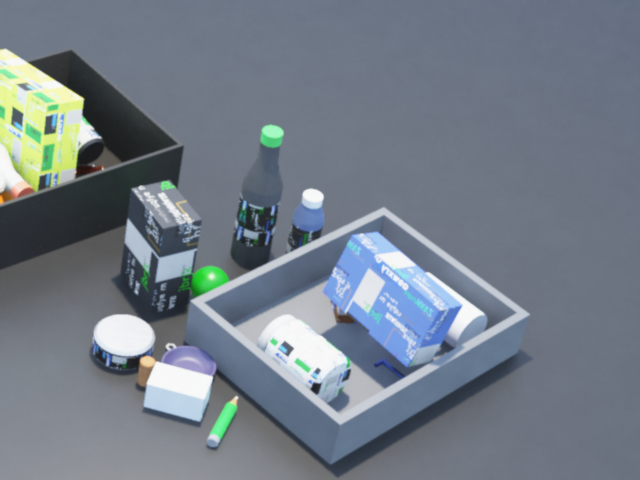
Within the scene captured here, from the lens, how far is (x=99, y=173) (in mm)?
2647

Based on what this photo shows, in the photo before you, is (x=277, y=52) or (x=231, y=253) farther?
(x=277, y=52)

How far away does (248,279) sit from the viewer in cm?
258.4

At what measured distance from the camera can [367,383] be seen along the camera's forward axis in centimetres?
256.1

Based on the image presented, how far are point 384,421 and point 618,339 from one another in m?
0.46

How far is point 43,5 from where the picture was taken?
320.8 centimetres

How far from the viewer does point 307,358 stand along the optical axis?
2.47 meters

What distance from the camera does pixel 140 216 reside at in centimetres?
256.2

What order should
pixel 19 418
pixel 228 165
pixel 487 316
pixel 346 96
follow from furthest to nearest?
pixel 346 96, pixel 228 165, pixel 487 316, pixel 19 418

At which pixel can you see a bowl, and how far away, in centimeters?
(190, 360), 253.5 centimeters

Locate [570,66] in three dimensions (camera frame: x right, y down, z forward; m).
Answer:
(0.466, -0.323, 3.353)

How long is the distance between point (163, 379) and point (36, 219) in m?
0.34

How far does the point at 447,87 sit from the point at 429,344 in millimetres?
826

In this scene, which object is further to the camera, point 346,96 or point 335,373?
point 346,96

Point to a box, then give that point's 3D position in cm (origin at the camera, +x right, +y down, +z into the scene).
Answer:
(178, 391), at (-19.0, 20.4, 242.3)

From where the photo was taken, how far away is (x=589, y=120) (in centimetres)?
321.7

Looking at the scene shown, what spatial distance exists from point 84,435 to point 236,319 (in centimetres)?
33.0

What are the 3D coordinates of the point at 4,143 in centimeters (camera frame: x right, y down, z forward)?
(-47.4, -14.5, 271.1)

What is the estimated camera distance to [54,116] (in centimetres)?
262.7
